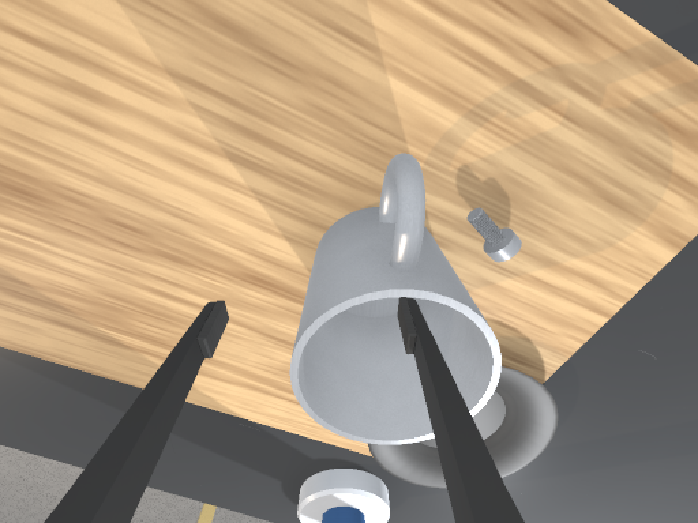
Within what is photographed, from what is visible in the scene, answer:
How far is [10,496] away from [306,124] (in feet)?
8.89

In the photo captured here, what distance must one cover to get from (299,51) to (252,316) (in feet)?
0.53

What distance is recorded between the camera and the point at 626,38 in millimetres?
148

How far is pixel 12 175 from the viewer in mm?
177

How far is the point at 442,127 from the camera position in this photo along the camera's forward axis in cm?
16.5

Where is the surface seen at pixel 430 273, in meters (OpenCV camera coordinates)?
(0.030, 0.004, 0.116)

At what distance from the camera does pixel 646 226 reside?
0.19m

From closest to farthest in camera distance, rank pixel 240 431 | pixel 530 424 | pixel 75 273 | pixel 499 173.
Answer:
1. pixel 499 173
2. pixel 75 273
3. pixel 530 424
4. pixel 240 431

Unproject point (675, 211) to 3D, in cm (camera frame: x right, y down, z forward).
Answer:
(19.4, -3.0, 18.6)

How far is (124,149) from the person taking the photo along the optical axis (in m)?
0.17

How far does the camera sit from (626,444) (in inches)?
11.15

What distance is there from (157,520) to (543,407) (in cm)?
242.3

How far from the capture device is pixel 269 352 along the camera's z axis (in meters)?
0.23

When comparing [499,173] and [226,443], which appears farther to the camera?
[226,443]

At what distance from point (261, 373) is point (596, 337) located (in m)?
0.25

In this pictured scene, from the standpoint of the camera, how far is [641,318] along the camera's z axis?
221 millimetres

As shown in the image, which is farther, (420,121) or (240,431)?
(240,431)

